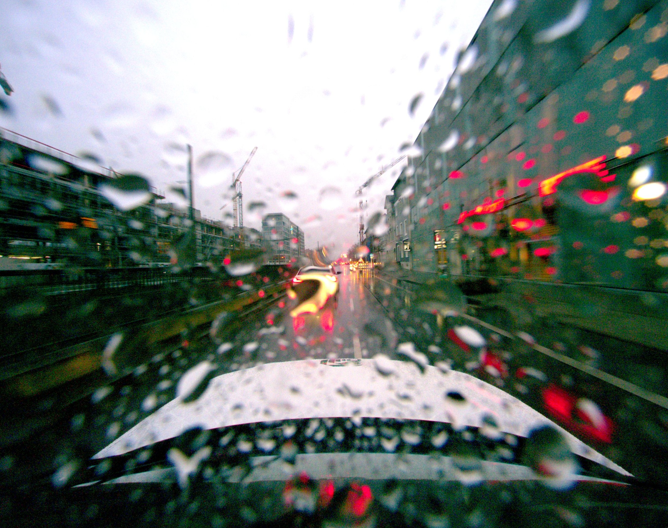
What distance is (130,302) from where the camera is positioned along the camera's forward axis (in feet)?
13.6

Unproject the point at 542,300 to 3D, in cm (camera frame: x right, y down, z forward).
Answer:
(721, 126, 874)

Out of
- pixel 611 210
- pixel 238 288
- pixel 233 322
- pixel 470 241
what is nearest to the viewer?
pixel 233 322

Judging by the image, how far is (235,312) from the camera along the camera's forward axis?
739 centimetres

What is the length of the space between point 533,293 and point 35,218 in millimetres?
64326

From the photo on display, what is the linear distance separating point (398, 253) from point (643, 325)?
143 feet

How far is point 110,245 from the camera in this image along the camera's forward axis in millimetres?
48626

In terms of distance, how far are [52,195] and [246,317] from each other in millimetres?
55534

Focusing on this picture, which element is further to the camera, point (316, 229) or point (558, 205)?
point (316, 229)

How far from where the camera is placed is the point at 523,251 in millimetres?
14135

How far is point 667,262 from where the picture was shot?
1834cm

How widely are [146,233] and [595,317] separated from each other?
73.6m

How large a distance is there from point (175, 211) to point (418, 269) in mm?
66672

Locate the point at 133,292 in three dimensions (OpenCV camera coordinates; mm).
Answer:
(-3258, 451, 4186)

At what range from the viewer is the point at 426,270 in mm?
31943

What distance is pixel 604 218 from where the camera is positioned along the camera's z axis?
9588mm

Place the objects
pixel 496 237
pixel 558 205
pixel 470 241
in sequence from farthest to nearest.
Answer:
pixel 470 241 > pixel 496 237 > pixel 558 205

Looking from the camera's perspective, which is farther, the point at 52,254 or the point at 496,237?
the point at 52,254

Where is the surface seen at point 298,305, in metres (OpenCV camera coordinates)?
(-1.34, 1.54, 9.64)

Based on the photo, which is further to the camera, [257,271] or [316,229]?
[316,229]

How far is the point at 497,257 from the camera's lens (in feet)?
54.3

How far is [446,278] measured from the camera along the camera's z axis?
643 inches

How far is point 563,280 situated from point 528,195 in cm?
477
